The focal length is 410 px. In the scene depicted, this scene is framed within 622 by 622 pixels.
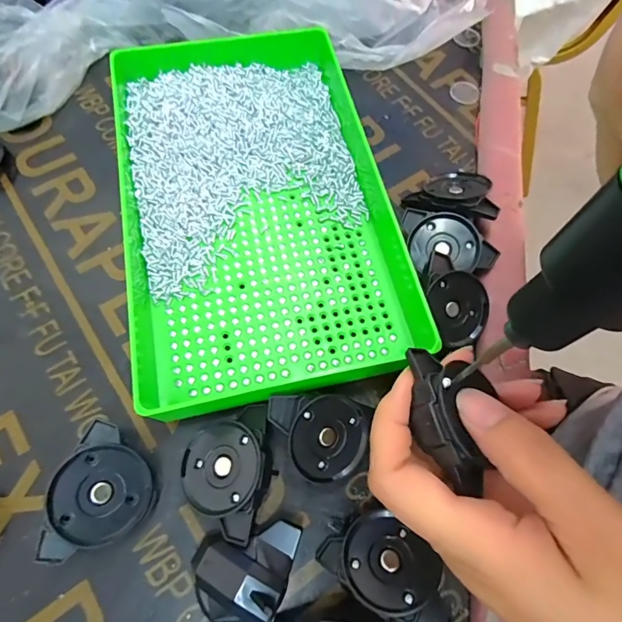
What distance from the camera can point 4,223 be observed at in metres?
0.264

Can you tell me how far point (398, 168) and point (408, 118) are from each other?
0.049 meters

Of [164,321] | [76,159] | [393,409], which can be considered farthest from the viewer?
[76,159]

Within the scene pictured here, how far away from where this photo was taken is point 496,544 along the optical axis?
133 mm

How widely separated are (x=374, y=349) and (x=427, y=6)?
297mm

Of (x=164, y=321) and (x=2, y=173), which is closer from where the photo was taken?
(x=164, y=321)

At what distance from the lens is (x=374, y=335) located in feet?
0.767

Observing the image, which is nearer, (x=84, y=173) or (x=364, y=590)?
(x=364, y=590)

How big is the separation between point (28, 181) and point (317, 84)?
212 millimetres

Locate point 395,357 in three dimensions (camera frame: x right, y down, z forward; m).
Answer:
(0.046, 0.025, 0.227)

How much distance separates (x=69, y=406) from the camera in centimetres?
22.2

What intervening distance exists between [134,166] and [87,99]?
0.110 metres

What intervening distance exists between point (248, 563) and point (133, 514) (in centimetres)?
5.9

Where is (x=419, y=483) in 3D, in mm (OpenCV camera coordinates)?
(39, 62, 148)

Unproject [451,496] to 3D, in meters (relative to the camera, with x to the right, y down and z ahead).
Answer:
(0.049, 0.065, 0.146)

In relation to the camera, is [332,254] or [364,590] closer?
[364,590]

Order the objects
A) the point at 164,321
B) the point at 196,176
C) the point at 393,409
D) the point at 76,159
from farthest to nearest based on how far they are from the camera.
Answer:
the point at 76,159, the point at 196,176, the point at 164,321, the point at 393,409

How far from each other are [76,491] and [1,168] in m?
0.226

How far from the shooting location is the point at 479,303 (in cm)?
23.8

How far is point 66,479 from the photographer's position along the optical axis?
18.6cm

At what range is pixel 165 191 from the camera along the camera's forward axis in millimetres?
254

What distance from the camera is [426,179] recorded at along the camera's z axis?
293mm

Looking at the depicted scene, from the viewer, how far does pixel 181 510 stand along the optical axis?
20.4 centimetres
